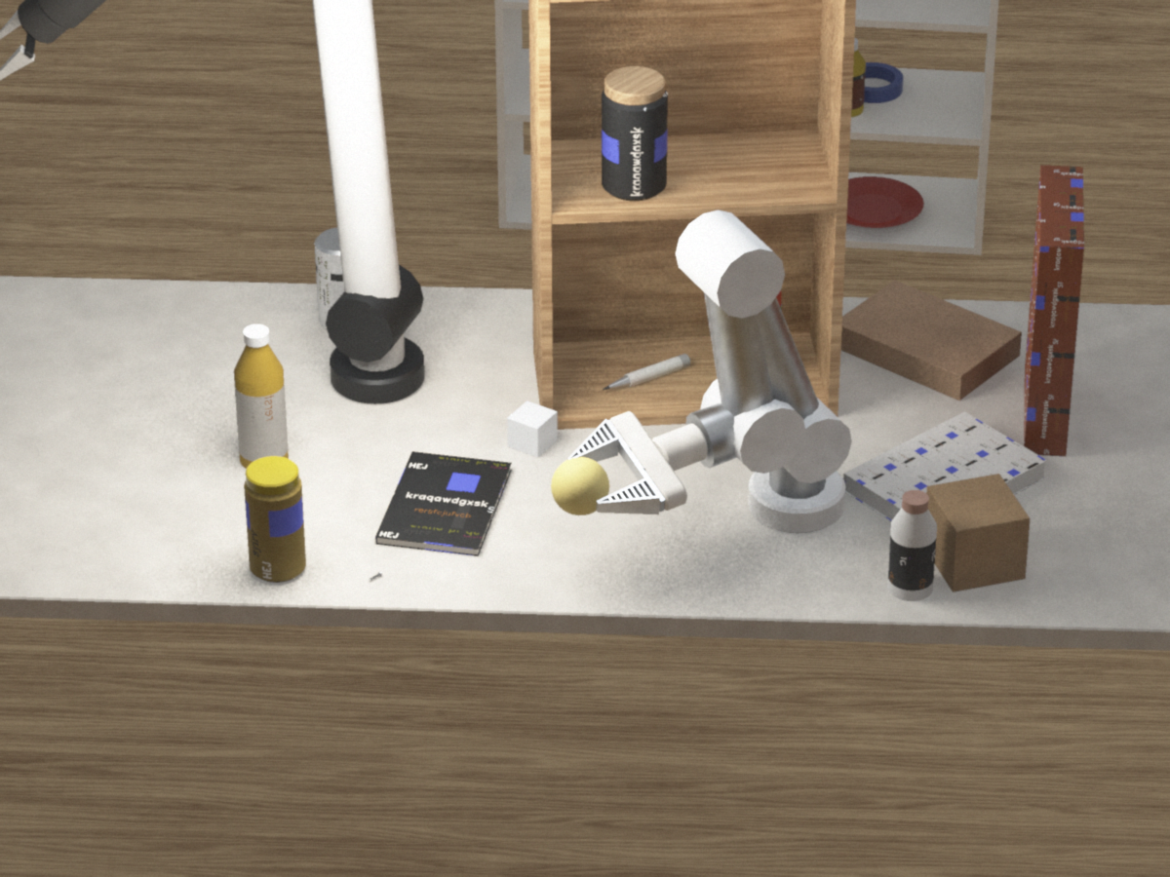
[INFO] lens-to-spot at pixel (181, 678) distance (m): 5.4
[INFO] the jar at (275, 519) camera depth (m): 4.2
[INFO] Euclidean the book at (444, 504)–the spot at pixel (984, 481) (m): 0.6
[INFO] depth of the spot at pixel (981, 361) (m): 4.5
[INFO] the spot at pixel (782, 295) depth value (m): 4.6
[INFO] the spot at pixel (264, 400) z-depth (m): 4.4
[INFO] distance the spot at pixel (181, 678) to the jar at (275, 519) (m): 1.3
